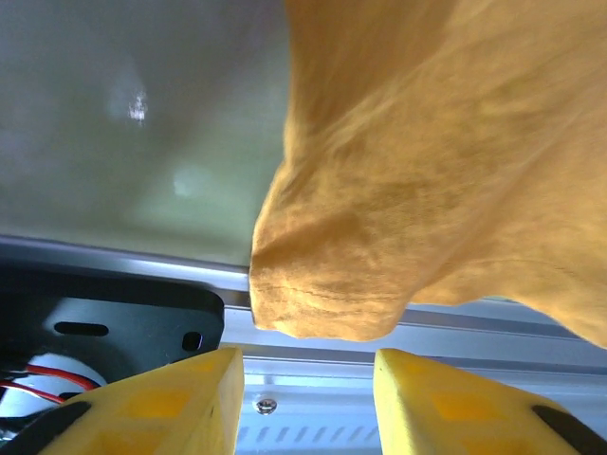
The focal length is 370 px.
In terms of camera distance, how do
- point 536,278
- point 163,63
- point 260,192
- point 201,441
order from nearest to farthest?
point 201,441
point 163,63
point 260,192
point 536,278

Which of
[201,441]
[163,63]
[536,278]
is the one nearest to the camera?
[201,441]

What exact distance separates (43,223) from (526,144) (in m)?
0.141

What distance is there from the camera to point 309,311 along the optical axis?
12.9 cm

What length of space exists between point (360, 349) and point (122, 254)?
10.8 cm

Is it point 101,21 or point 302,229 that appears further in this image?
point 302,229

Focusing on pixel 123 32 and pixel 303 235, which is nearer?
pixel 123 32

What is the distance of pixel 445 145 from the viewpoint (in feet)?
0.350

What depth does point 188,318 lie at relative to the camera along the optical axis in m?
0.130

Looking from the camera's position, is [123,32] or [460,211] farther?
[460,211]

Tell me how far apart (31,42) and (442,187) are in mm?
109

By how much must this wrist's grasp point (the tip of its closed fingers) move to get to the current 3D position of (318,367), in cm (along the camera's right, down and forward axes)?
(0.6, 3.5, 7.6)

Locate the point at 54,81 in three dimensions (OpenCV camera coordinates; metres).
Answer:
(-0.057, -0.033, 0.084)

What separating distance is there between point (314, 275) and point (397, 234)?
3.0 centimetres

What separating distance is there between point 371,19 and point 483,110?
0.135 feet

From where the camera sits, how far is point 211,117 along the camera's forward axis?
0.312 feet

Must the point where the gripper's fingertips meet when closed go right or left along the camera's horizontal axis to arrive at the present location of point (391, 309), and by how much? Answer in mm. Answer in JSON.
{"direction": "right", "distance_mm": 29}

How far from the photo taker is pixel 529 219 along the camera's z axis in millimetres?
130

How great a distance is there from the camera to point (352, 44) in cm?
8.8

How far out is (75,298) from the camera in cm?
11.6

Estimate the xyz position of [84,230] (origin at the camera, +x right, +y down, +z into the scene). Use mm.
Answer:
(-64, 1, 109)

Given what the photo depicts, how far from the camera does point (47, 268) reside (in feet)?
0.386

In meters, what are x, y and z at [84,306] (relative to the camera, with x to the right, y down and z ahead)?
(-0.070, 0.026, 0.119)

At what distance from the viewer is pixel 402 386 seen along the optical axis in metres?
0.071

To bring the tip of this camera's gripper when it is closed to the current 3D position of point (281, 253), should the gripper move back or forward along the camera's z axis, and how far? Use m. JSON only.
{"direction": "forward", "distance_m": 0.026}

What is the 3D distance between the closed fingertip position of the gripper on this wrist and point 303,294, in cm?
3.1
